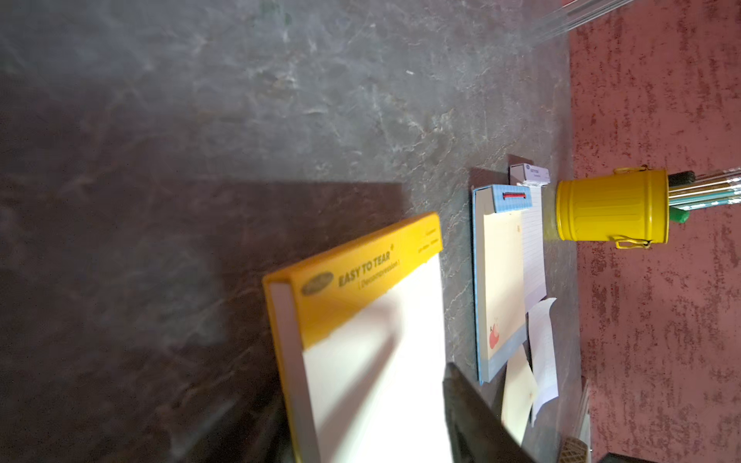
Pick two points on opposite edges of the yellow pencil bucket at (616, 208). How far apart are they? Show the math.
True span ≈ 8.7 cm
Opposite edges: (611, 175), (613, 240)
Apparent span = √((613 − 611)² + (240 − 175)²) = 65 px
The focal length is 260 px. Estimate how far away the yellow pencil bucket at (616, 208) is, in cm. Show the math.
Distance from the camera = focal length × true span / apparent span = 260 × 8.7 / 65 = 34.8 cm
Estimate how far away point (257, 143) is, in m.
0.092
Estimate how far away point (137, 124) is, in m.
0.070
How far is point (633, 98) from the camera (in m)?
0.488
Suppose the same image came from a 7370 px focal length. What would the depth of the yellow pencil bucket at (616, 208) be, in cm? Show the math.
Distance from the camera = focal length × true span / apparent span = 7370 × 8.7 / 65 = 986.4 cm
